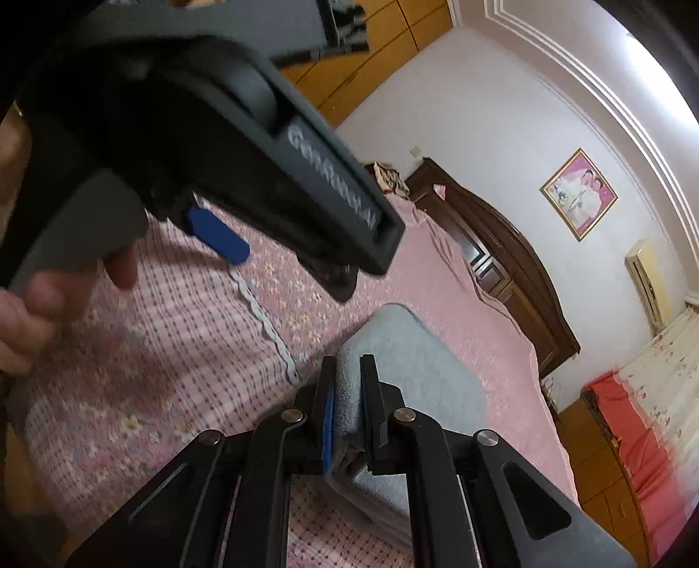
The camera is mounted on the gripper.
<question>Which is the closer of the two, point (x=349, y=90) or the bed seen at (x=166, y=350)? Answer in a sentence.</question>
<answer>In this photo, of point (x=349, y=90) and the bed seen at (x=166, y=350), the one closer to the camera is the bed seen at (x=166, y=350).</answer>
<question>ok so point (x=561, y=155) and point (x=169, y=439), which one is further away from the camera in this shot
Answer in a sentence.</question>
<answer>Of point (x=561, y=155) and point (x=169, y=439), the more remote from the camera is point (x=561, y=155).</answer>
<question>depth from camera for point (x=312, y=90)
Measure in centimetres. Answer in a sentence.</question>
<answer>The camera sees point (x=312, y=90) at a depth of 165.4 centimetres.</answer>
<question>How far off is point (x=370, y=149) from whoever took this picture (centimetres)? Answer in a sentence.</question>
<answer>From where the picture was taken, point (x=370, y=149) is about 225.2 centimetres away.</answer>
